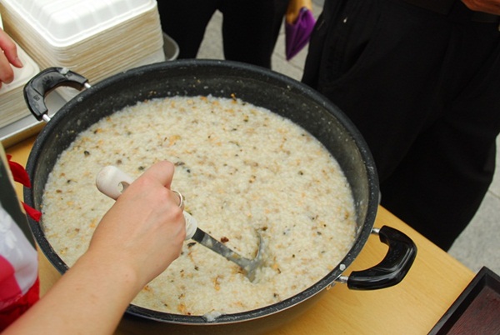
Q: Give your best guess for how wide the white ladle handle at pixel <121, 182> is. I need it in centimetres. No need to be exact. Reply in plain English.
A: For the white ladle handle at pixel <121, 182>, the width is 3 centimeters.
Q: Any idea how wide the black pot handle at pixel <387, 264> is in centimetres? No need to be exact. Reply in plain English.
A: Width-wise, the black pot handle at pixel <387, 264> comes in at 9 centimeters.
Q: Looking at this picture, how long is the white ladle handle at pixel <121, 182> in centimetres? No need to be exact. Reply in plain English.
A: The span of the white ladle handle at pixel <121, 182> along its longest direction is 14 centimeters.
